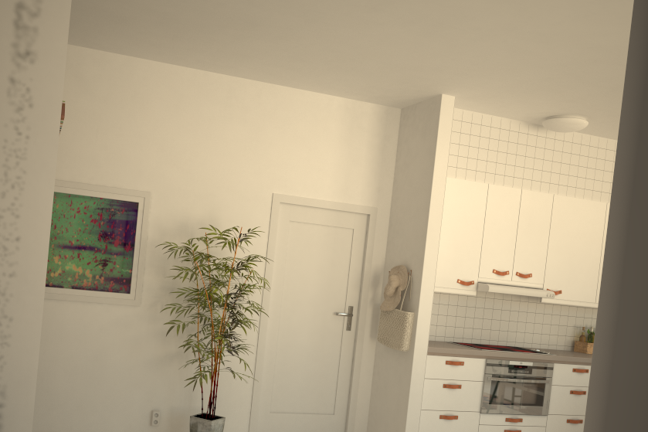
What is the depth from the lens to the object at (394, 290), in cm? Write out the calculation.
Edge pixels: (402, 264), (390, 310)
Physical size across the line of sight ≈ 38.9 cm
Apparent size = √((402 - 390)² + (310 - 264)²) = 48 px
Focal length ≈ 680 px
Depth = focal length · physical size / apparent size = 680 · 38.9 / 48 = 551.1 cm
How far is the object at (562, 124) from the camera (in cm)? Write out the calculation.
Edge pixels: (542, 123), (588, 123)
Physical size across the line of sight ≈ 38.2 cm
Apparent size = 588 - 542 = 46 px
Depth = focal length · physical size / apparent size = 680 · 38.2 / 46 = 564.7 cm
